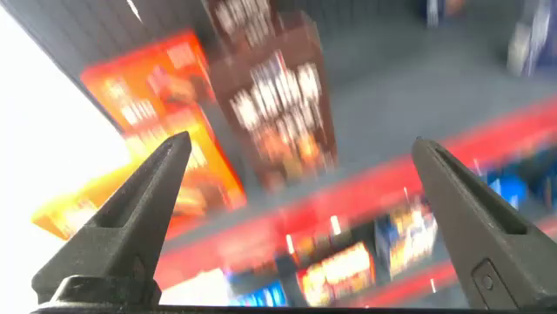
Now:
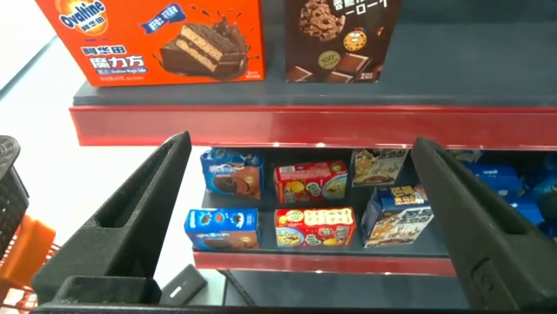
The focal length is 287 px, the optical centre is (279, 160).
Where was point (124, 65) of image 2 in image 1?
hidden
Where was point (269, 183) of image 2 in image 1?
hidden
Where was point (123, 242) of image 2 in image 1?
on the gripper
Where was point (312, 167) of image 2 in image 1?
hidden
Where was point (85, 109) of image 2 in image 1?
hidden
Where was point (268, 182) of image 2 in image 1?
hidden
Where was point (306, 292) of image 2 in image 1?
out of view
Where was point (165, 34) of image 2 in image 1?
hidden
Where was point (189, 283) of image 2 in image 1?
out of view
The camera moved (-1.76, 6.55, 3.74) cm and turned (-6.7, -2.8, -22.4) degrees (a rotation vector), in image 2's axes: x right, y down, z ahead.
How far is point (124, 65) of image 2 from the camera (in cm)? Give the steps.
Match in image 1: hidden, so can't triangulate
Estimated depth ≈ 25.9 cm
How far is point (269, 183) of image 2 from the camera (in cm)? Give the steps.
Match in image 1: hidden, so can't triangulate
Estimated depth ≈ 67.2 cm
